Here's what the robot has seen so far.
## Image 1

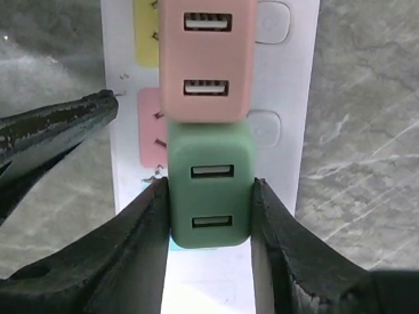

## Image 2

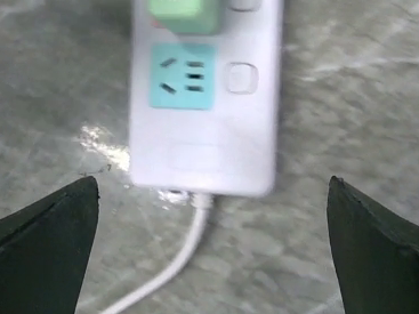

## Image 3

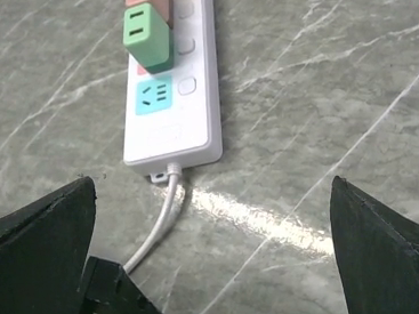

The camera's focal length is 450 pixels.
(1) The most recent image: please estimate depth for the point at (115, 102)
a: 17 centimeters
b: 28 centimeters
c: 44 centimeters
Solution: c
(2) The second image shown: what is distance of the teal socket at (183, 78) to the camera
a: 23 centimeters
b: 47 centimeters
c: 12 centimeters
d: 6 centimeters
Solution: a
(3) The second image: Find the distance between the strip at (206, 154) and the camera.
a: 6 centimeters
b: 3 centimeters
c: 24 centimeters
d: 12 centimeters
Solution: c
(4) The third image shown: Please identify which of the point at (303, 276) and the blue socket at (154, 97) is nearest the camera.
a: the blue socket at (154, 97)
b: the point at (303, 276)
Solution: b
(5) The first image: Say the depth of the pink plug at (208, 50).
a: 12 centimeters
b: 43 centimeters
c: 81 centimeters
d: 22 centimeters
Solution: a
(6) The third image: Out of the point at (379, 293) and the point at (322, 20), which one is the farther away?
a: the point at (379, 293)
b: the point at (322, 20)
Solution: b
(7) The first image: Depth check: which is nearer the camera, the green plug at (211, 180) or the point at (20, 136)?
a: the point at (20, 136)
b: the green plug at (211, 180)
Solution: a
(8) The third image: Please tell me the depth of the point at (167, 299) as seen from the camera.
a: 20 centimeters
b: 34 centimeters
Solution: b
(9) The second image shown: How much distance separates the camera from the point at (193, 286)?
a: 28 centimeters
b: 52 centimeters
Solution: a
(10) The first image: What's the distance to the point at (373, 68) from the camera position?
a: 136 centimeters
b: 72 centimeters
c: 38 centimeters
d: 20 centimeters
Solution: d
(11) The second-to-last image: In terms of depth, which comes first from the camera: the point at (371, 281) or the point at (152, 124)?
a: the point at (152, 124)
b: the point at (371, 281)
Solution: b
